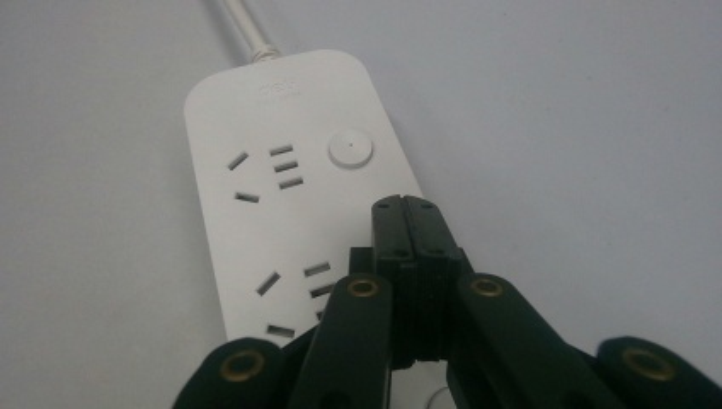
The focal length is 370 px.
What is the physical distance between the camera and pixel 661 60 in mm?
192

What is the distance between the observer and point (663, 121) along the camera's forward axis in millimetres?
176

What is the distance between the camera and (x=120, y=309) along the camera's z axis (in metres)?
0.130

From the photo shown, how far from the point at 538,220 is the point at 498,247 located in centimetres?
2.2

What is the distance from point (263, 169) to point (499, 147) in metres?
0.105

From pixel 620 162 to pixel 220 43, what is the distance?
0.196 m

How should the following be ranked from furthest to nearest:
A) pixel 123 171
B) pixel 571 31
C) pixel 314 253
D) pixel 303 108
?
pixel 571 31 → pixel 123 171 → pixel 303 108 → pixel 314 253

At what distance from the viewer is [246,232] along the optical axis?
11.2 cm

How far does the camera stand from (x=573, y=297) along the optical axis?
0.458ft

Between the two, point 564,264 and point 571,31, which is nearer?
point 564,264

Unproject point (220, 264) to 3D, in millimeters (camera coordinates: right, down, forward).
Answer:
(-41, 18, 108)

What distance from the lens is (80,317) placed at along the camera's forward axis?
12.8 cm

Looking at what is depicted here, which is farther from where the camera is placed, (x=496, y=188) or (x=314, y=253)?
(x=496, y=188)

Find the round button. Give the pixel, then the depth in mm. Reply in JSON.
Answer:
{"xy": [351, 150], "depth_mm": 123}

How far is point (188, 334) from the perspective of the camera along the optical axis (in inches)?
5.03

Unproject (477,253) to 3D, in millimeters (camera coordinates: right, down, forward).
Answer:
(46, 19, 145)

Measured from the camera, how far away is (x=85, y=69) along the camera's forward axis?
17.1cm

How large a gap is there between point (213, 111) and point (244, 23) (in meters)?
0.059
